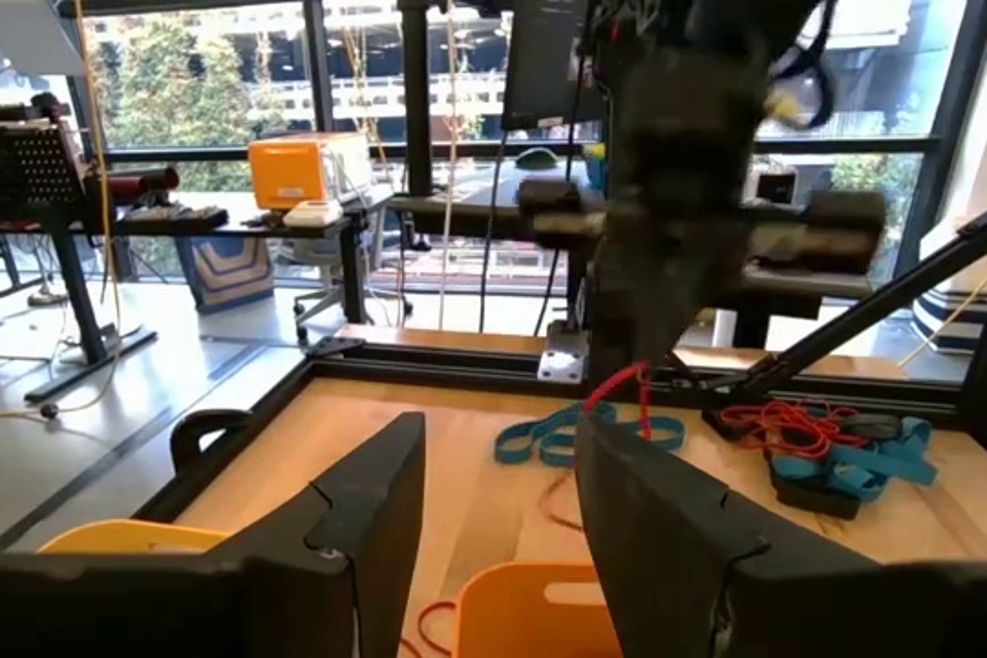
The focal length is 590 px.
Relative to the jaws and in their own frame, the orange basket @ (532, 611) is 35 mm to the right, 205 mm down and 164 mm forward.
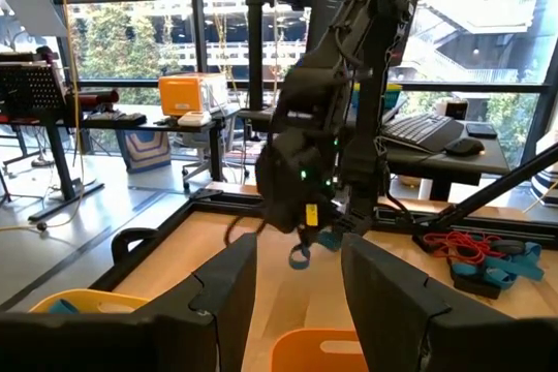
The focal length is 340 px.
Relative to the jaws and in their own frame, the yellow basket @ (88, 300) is 215 mm to the left, 187 mm down and 208 mm forward.
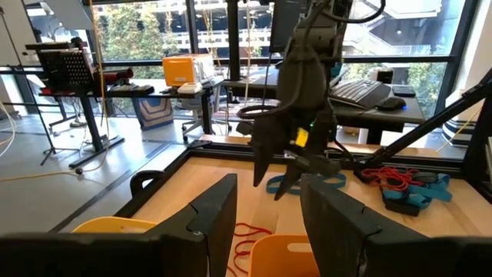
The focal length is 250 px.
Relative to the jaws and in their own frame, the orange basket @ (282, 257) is 35 mm to the right, 206 mm down and 164 mm forward.
